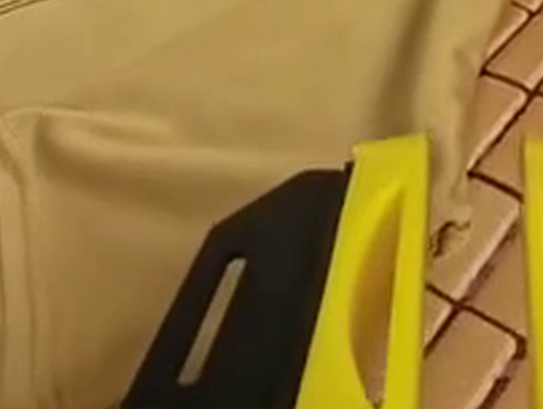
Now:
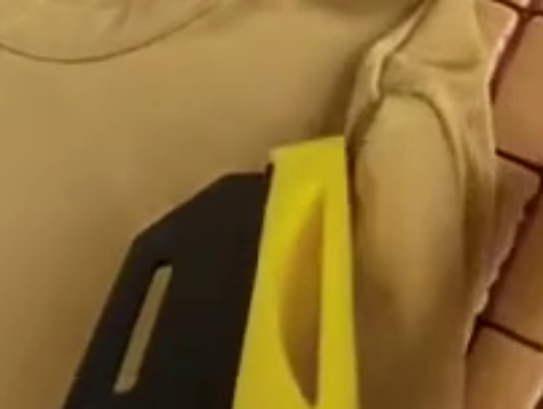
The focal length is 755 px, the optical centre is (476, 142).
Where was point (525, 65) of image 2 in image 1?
out of view
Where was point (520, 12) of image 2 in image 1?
out of view
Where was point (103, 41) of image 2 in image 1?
out of view
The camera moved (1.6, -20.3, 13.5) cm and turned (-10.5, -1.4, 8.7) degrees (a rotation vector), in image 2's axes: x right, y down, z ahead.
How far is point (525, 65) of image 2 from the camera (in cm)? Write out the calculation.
Match in image 1: out of view, so can't triangulate
Estimated depth: about 20.8 cm
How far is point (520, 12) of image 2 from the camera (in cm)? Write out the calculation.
Match in image 1: out of view, so can't triangulate
Estimated depth: about 21.6 cm
